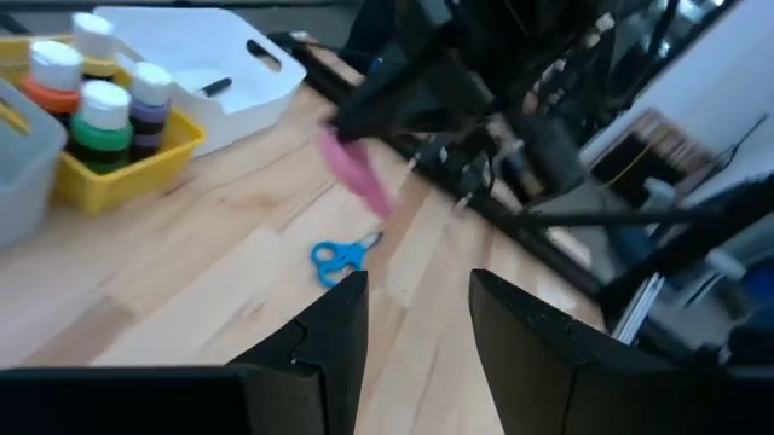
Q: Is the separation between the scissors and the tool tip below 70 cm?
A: yes
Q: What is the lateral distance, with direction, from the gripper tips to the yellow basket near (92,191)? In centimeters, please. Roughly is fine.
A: left: 22 cm
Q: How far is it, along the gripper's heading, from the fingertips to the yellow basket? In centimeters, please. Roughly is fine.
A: 17 cm
